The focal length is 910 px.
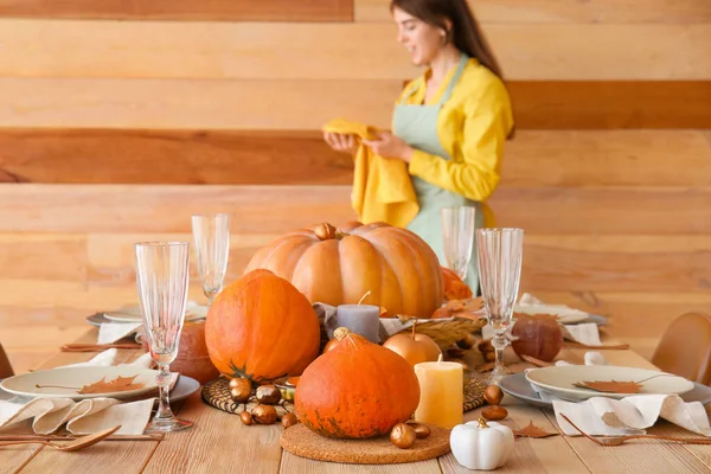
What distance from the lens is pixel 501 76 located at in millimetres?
2910

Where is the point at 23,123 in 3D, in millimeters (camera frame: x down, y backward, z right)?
(-432, -3496, -1270)

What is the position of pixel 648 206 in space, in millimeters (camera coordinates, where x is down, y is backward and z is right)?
(-117, -3555, 1140)

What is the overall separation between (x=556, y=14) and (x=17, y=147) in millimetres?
2116

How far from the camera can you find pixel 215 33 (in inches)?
136

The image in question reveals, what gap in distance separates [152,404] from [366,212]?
183 centimetres

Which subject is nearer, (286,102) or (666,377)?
(666,377)

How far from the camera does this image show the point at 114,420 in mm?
1104

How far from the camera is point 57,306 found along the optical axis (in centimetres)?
355

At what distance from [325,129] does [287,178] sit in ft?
2.36

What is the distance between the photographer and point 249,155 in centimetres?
350

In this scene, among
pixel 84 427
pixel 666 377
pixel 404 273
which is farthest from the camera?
pixel 404 273

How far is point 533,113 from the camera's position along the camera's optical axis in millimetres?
3508

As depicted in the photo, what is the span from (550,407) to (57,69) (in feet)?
9.24

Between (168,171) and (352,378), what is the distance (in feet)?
8.59

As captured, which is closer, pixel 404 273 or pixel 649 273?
pixel 404 273

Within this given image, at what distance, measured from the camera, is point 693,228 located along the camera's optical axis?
3.56m

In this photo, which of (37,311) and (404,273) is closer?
(404,273)

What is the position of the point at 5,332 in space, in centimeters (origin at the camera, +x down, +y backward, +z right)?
(37, -353, -135)

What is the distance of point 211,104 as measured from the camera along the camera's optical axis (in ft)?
11.4

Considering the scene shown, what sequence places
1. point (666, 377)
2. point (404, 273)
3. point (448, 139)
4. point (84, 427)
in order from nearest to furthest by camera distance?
point (84, 427) < point (666, 377) < point (404, 273) < point (448, 139)

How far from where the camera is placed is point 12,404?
3.66 feet

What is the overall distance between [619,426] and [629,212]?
2592 millimetres
